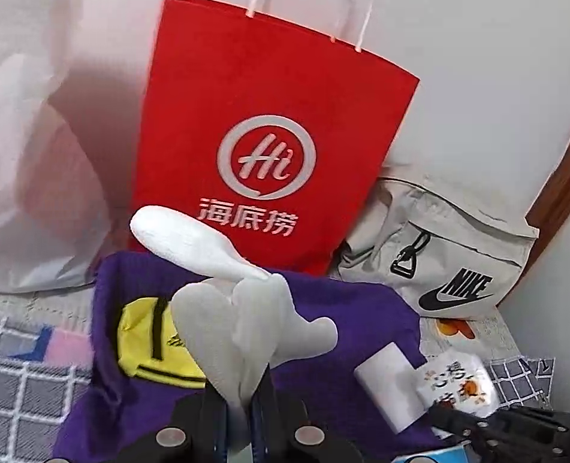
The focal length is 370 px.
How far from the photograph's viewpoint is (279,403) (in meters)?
0.09

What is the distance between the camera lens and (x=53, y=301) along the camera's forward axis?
0.966ft

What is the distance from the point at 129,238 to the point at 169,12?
232 millimetres

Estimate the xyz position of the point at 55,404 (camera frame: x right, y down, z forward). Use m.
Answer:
(-0.177, 0.133, 0.223)

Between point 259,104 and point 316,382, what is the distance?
0.26 metres

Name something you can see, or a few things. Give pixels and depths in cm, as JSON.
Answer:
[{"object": "white glove", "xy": [241, 309], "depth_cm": 10.0}]

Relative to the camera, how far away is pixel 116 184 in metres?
0.39

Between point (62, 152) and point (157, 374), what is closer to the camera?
point (62, 152)

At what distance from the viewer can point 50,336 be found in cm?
26.6

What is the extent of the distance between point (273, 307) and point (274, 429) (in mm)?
37

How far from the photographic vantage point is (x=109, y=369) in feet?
0.79

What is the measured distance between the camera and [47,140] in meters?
0.21

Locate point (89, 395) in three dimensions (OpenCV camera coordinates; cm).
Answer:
(-13.4, 11.3, 21.1)

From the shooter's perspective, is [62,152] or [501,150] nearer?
[62,152]

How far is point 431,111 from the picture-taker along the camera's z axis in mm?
461

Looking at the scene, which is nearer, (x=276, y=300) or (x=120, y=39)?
(x=276, y=300)

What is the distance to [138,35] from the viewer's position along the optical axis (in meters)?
0.32

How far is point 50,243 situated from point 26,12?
18.9 centimetres
